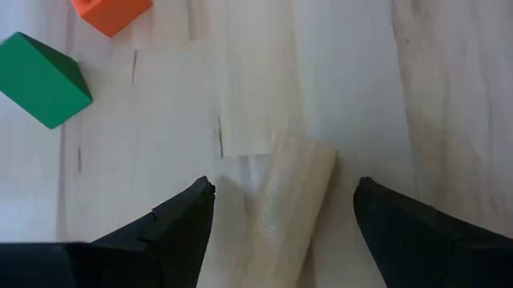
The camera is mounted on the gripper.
1. How distant is the tan wood bar @ (290,210) from the gripper fingertips? No need to be exact.
16 mm
